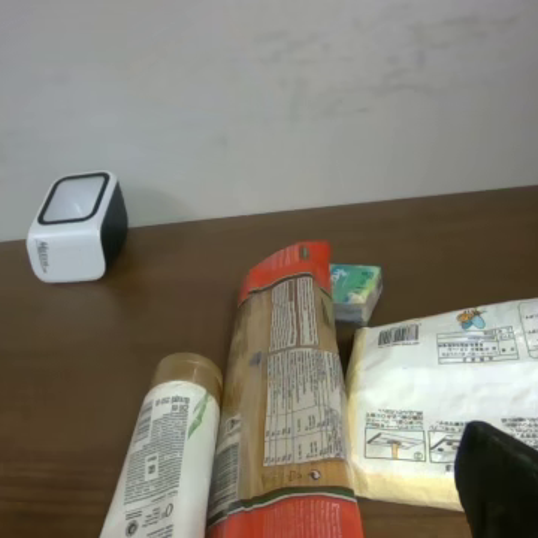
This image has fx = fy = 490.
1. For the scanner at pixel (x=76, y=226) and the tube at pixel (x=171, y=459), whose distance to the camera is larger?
I think the scanner.
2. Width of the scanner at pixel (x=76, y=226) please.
Around 11.9 centimeters, I'd say.
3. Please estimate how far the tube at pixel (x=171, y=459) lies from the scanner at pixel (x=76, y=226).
Close to 33.8 centimeters.
